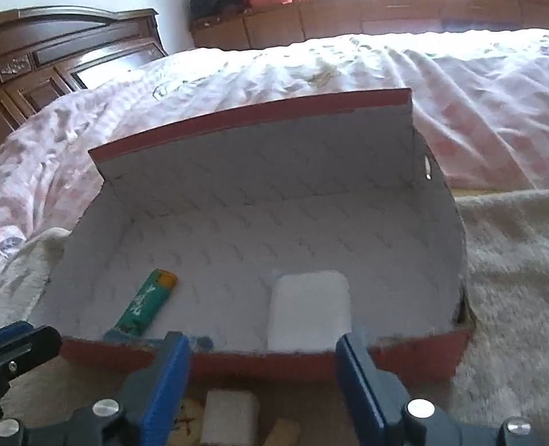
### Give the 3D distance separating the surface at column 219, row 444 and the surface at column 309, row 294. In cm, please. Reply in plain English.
Just about 9 centimetres.

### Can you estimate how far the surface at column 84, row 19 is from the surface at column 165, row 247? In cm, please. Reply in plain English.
Somewhere around 156 centimetres.

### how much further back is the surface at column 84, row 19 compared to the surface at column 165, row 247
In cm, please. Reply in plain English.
It's 94 centimetres farther away.

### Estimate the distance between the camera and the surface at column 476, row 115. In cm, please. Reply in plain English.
I'd say 31 centimetres.

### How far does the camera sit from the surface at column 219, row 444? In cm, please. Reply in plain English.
It's 14 centimetres away.

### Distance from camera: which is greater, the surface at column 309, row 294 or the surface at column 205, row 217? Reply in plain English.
Farther: the surface at column 205, row 217

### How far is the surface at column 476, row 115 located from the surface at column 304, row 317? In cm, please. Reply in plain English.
Best guess: 29 centimetres.

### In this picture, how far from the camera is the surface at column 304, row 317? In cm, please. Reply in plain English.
The surface at column 304, row 317 sits about 17 centimetres away.

